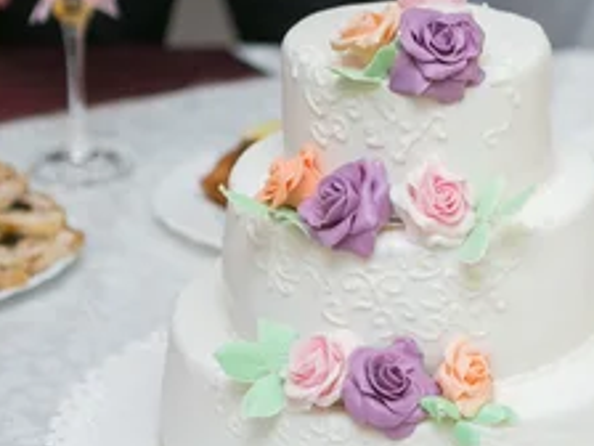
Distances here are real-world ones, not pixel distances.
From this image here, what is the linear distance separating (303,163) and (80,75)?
28.1 inches

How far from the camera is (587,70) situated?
1.95 m

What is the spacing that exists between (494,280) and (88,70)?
100 centimetres

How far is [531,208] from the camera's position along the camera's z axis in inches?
43.3

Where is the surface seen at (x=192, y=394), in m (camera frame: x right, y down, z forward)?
(-0.06, 0.10, 1.14)

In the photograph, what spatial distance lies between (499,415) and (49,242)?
0.55 m

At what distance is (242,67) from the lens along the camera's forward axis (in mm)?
1989

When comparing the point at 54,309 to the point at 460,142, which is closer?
the point at 460,142

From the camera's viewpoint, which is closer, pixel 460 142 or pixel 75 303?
pixel 460 142

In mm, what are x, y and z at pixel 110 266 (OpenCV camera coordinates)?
(-149, 35, 1513)

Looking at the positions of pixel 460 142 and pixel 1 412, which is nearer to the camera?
pixel 460 142

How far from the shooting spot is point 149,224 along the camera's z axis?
5.23 ft

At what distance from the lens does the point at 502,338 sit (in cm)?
109

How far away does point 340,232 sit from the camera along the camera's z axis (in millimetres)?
1055

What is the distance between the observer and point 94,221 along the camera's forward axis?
1.60 m

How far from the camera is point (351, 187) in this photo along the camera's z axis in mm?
1058

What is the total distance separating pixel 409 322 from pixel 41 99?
908 millimetres

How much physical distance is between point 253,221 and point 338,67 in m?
0.11

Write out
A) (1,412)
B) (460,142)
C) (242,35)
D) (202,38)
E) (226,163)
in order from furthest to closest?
(202,38), (242,35), (226,163), (1,412), (460,142)

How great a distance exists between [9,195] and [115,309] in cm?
16

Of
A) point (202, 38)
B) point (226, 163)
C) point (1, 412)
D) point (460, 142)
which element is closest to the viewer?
point (460, 142)

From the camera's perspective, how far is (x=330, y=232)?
1058 millimetres

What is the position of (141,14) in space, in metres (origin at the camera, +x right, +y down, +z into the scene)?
(-0.18, -0.25, 2.26)
